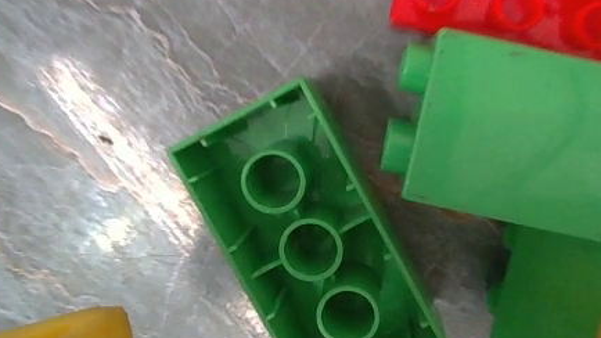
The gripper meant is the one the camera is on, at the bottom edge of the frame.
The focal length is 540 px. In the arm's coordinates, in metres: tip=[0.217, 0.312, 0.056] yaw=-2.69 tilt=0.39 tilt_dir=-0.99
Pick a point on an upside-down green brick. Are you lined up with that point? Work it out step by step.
Upside-down green brick: at (309, 244)
Going straight down, the gripper lands at: (370, 291)
Gap right in the picture ~ -0.014 m
Gap up in the picture ~ 0.008 m
Picture right, in the arm's axes = (cos(yaw), sin(yaw)) = (cos(-2.69), sin(-2.69)) = (-0.900, -0.436)
Picture up, in the arm's axes = (-sin(yaw), cos(yaw)) = (0.436, -0.900)
Move = gap right * picture right + gap up * picture up = -0.014 * (-0.900, -0.436) + 0.008 * (0.436, -0.900) = (0.016, -0.001) m
Target = tip + move = (0.217, 0.312) + (0.016, -0.001) = (0.233, 0.311) m
Distance to move = sqrt(0.016**2 + (-0.001)**2) = 0.016 m
Lined up (within 0.02 m)? 0.016 < 0.02, so yes
